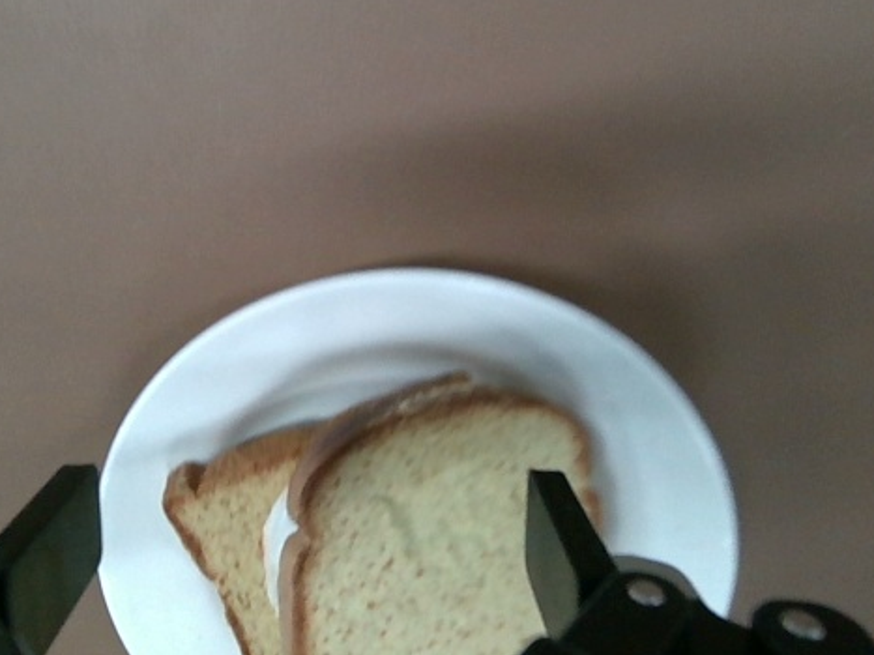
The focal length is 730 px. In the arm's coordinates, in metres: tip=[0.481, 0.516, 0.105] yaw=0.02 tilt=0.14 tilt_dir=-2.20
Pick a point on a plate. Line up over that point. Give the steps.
Plate: pixel (423, 334)
Going straight down, the gripper lands at: (354, 341)
Gap right in the image ≈ 0.023 m
Gap up in the image ≈ 0.005 m
Image right, in the arm's axes = (cos(yaw), sin(yaw)) = (cos(0.02), sin(0.02)) = (1.000, 0.020)
Image up, in the arm's axes = (-sin(yaw), cos(yaw)) = (-0.020, 1.000)
Move = gap right · image right + gap up · image up = 0.023 · (1.000, 0.020) + 0.005 · (-0.020, 1.000) = (0.023, 0.005) m
New position = tip + move = (0.481, 0.516) + (0.023, 0.005) = (0.504, 0.521) m
Length of the move = √(0.023² + 0.005²) = 0.024 m
Lined up to begin with (within 0.02 m)? 0.024 ≥ 0.02, so no
